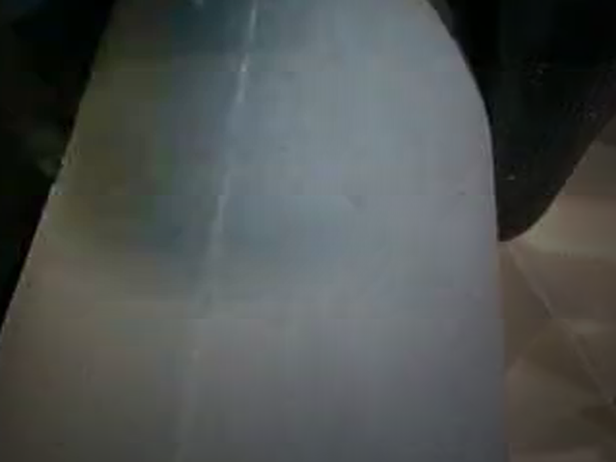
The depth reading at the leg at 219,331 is 48 mm.
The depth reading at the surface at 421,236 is 56 mm.
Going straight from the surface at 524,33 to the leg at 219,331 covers 35 mm.
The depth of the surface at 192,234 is 52 mm.
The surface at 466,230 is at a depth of 60 mm.
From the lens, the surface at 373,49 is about 61 mm away.
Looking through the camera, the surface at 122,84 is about 63 mm away.
